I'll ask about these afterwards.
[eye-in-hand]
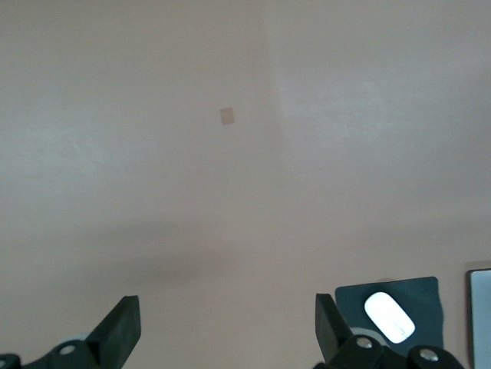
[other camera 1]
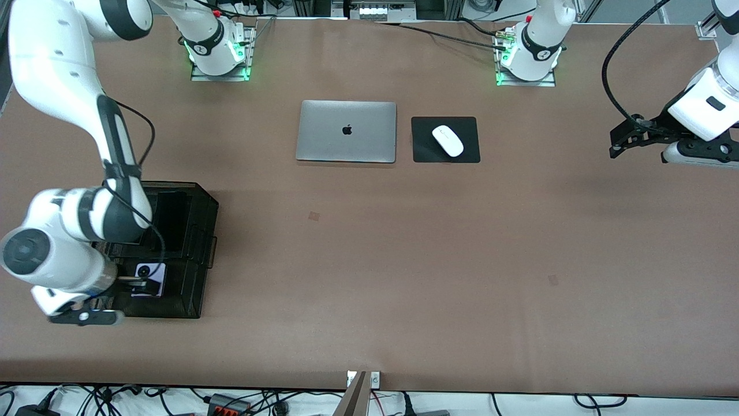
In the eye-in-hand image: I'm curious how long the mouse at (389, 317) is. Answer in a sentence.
Lengthwise, the mouse at (389, 317) comes in at around 0.106 metres.
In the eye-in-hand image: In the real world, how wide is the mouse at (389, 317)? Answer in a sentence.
The mouse at (389, 317) is roughly 0.058 metres across.
